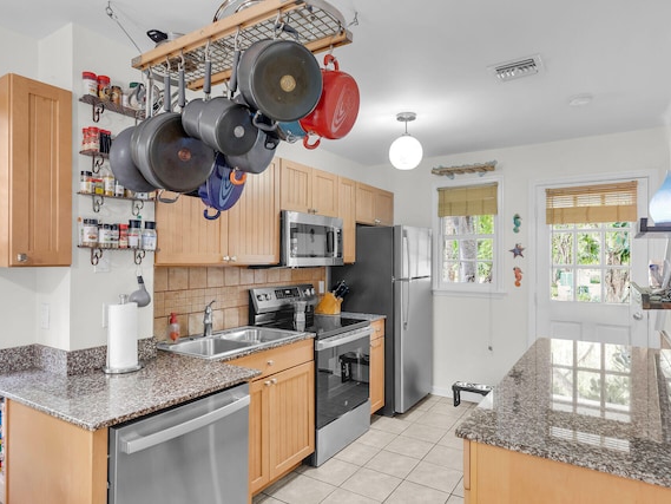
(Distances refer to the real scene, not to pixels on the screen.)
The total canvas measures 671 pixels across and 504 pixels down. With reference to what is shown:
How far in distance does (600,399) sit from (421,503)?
141cm

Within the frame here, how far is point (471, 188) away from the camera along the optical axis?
14.5 ft

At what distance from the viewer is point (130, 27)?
2096 millimetres

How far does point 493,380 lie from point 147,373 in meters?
3.34

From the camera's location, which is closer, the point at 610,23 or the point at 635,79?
the point at 610,23

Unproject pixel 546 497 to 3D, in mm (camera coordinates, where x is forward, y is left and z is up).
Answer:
(1233, -586, -680)

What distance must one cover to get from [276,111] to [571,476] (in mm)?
1268

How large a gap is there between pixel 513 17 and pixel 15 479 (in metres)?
2.92

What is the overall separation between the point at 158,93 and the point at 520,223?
3527mm

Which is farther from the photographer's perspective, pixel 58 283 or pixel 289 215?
pixel 289 215

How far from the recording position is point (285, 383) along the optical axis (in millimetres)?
2776

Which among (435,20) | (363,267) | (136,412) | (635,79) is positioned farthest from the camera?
(363,267)

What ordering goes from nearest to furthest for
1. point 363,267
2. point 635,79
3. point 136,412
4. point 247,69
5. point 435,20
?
point 247,69, point 136,412, point 435,20, point 635,79, point 363,267

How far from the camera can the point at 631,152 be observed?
3.72 meters

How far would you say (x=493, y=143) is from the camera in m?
4.10

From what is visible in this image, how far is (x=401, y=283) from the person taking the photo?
3.99 metres

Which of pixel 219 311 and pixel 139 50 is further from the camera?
pixel 219 311

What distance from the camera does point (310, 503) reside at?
8.49ft

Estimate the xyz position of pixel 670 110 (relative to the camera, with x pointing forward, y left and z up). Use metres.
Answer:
(3.18, -2.39, 1.01)

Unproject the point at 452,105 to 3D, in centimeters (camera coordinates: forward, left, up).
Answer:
(312, -82, 103)

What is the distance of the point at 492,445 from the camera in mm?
1284

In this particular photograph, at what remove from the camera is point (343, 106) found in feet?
4.59

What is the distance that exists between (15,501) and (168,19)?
217 centimetres
